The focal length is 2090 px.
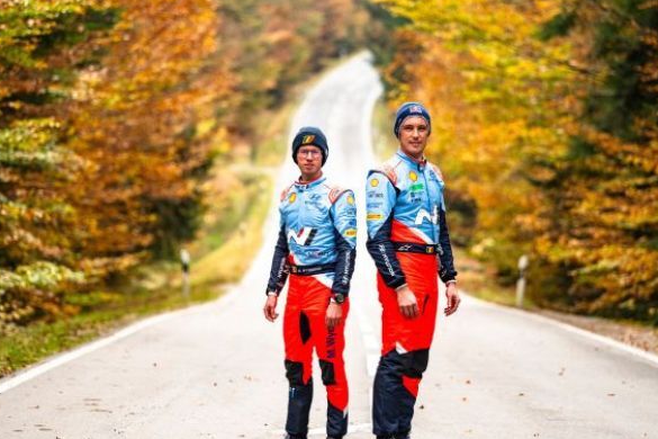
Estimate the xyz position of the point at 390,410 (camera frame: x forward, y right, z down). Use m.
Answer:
(12.65, 0.37, 1.15)

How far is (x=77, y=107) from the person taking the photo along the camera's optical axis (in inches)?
1236

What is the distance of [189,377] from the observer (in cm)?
1900

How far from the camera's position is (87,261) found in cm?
3420

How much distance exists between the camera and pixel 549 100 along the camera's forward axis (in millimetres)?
41347

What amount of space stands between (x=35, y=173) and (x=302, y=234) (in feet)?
59.9

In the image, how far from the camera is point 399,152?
13.0 m

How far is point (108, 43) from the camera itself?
36.8m

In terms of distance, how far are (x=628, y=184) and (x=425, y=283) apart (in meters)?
19.9

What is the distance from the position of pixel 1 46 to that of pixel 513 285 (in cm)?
3486

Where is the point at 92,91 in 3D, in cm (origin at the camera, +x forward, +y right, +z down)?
(2930, -331, -179)

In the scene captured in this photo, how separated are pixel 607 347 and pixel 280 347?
3.94m

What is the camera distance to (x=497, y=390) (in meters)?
18.3

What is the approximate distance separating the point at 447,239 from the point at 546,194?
2948 cm

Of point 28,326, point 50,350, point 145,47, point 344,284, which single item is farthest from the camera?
point 145,47

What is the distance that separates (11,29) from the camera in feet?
71.3

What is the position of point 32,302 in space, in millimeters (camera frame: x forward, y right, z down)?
(32459, -4610, 1283)

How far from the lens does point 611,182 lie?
110ft

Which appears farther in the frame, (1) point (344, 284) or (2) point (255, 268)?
(2) point (255, 268)

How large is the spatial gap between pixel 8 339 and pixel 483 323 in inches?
381

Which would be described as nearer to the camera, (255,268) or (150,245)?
(150,245)

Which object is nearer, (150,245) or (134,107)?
(134,107)

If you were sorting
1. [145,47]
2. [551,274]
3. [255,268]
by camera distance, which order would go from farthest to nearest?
[255,268] → [551,274] → [145,47]
